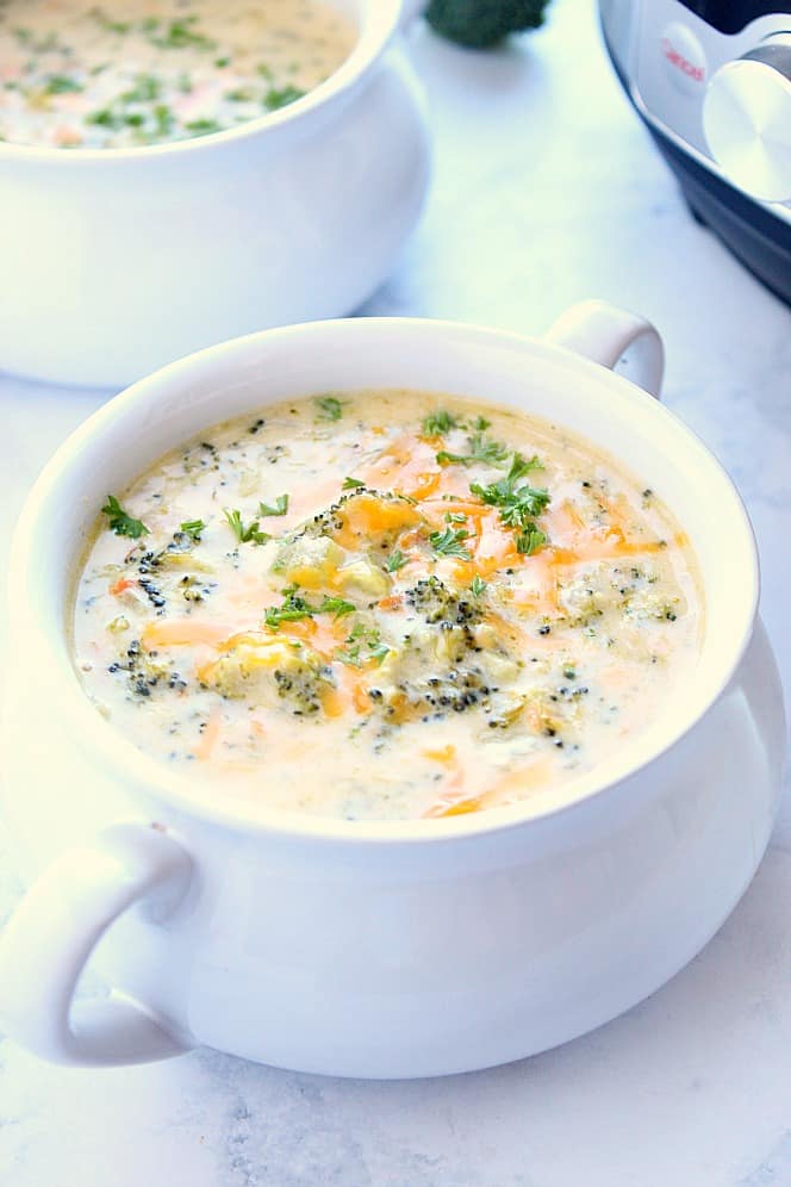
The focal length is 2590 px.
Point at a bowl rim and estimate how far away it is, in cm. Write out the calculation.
Position in the image: (312, 824)
Endpoints: (26, 621), (753, 591)
Size in the image = √((753 − 26)² + (621 − 591)²) = 728 px
Actual size ≈ 12.2 cm
Depth = focal length × actual size / size in the image = 2590 × 12.2 / 728 = 43.4 cm
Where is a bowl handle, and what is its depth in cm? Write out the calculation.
Position in the image: (612, 341)
Endpoints: (560, 315), (664, 367)
Size in the image = √((664 − 560)² + (367 − 315)²) = 116 px
Actual size ≈ 2.3 cm
Depth = focal length × actual size / size in the image = 2590 × 2.3 / 116 = 51.4 cm
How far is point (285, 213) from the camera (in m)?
0.57
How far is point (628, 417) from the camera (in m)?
0.50
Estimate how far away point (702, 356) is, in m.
0.62
